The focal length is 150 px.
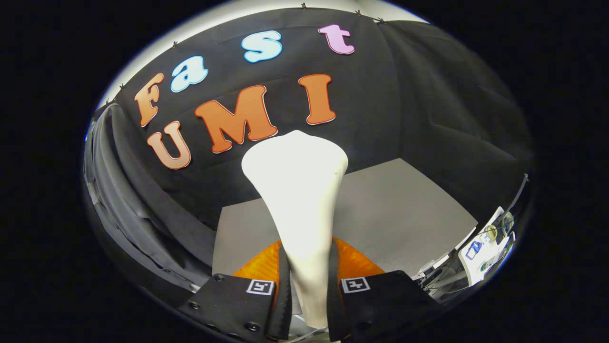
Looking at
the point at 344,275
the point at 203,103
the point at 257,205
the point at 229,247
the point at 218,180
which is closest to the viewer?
the point at 344,275

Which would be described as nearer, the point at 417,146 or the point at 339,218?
the point at 339,218

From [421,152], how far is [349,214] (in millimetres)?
901

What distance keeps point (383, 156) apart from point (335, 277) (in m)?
1.127

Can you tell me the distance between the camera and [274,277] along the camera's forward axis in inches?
2.97

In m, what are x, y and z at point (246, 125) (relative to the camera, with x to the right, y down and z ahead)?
(-0.317, -0.278, 0.694)

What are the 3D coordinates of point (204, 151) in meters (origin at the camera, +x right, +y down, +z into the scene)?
(-0.560, -0.138, 0.678)

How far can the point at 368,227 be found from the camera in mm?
247

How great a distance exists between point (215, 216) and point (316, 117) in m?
1.021

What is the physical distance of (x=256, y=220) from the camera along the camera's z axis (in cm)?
31.7

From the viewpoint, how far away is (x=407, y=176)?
0.338m

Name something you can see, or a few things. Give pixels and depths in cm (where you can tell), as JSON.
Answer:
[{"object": "white garment steamer", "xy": [297, 190]}, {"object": "grey tabletop", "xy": [399, 209], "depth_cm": 26.0}]

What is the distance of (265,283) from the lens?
0.212 feet

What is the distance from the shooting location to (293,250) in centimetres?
10.8

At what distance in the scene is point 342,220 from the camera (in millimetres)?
276

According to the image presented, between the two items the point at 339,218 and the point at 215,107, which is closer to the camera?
the point at 339,218

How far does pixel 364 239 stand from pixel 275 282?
0.202m

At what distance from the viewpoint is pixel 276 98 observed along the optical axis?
0.670 metres
